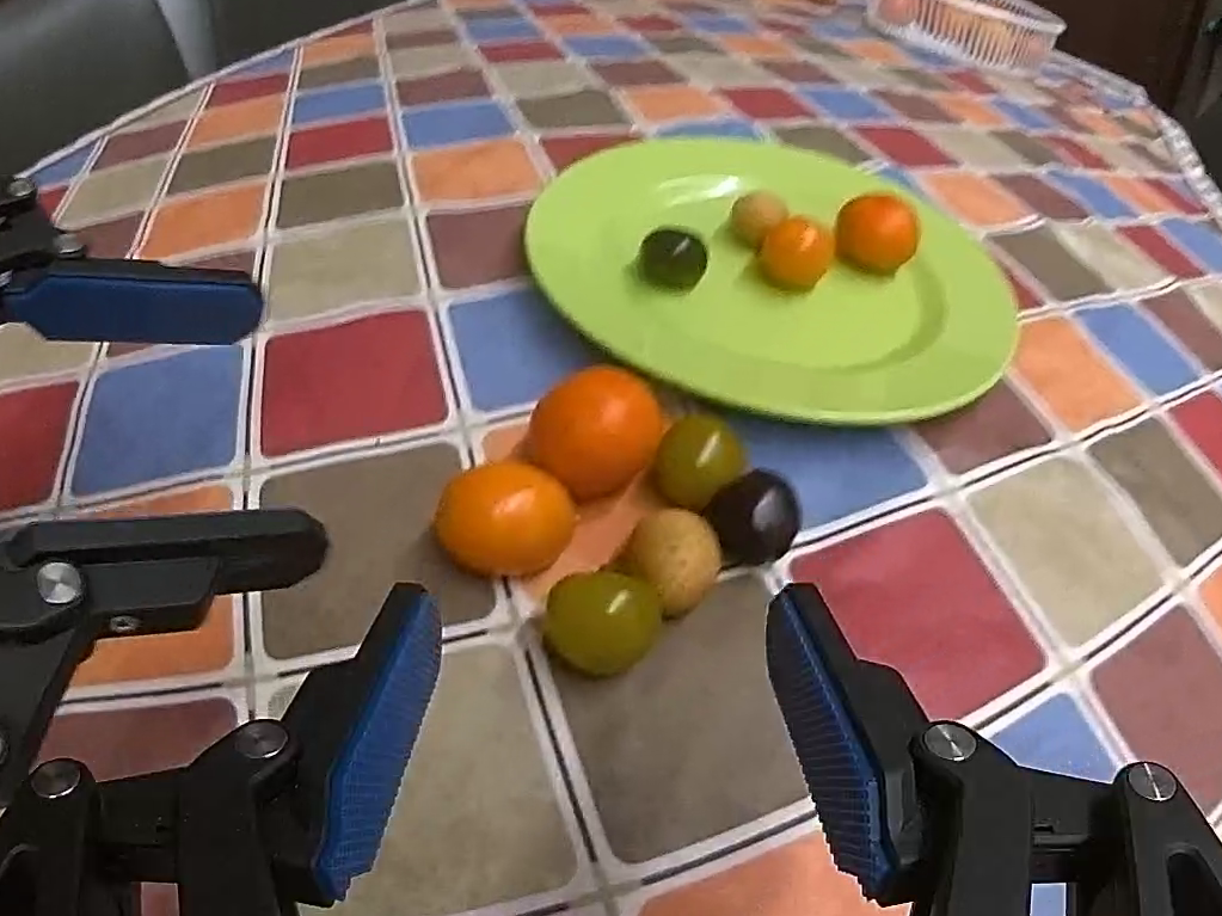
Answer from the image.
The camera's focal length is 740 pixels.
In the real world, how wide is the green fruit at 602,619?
About 2.8 cm, judging by the image.
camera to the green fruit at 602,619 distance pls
17.0 cm, roughly.
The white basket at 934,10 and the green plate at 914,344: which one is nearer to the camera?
The green plate, it seems.
